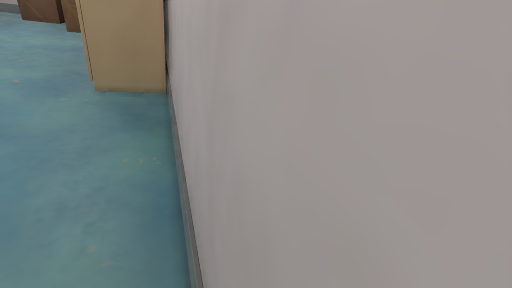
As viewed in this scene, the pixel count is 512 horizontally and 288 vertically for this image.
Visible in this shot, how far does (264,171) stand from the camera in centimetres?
16.5

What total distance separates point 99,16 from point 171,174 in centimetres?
105.9

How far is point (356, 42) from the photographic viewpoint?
0.084m

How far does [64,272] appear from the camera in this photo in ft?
1.899

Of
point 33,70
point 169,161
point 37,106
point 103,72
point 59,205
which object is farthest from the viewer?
point 33,70

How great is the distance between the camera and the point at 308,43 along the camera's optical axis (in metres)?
0.111

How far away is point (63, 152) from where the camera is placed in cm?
97.0

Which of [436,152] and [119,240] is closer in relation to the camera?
[436,152]

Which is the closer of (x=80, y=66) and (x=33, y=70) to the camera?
(x=33, y=70)

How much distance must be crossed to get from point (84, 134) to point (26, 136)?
20.0cm

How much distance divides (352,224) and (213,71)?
259 millimetres

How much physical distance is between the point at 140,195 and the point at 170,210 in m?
0.124

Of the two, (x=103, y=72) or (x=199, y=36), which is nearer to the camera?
(x=199, y=36)

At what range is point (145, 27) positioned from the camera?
1.468 metres

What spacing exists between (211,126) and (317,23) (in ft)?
0.801

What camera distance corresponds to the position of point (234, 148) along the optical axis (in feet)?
0.758

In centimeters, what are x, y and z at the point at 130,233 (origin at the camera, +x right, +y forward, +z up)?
(-34.5, 69.4, -24.6)

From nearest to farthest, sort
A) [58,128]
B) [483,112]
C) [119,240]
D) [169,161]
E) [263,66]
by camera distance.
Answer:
[483,112] → [263,66] → [119,240] → [169,161] → [58,128]

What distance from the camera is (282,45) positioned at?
13.4cm

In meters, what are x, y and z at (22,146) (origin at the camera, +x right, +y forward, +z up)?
(-0.892, 0.967, -0.010)

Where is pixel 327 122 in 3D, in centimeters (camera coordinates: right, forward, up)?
(2.8, 10.0, 0.9)

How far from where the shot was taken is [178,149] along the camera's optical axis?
0.878 metres

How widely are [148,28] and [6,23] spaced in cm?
287.4
